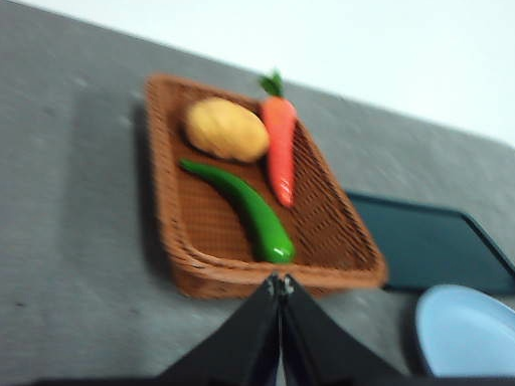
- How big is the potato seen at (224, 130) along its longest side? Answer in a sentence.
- In real life, the potato seen at (224, 130) is about 0.097 metres long.
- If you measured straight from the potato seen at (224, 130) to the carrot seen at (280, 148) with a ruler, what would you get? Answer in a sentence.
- Measured in 3D, the distance from the potato seen at (224, 130) to the carrot seen at (280, 148) is 0.067 metres.
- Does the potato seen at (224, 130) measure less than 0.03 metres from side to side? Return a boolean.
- false
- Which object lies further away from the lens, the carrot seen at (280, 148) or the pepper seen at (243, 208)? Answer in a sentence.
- Looking at the carrot seen at (280, 148) and the pepper seen at (243, 208), the one further back is the carrot.
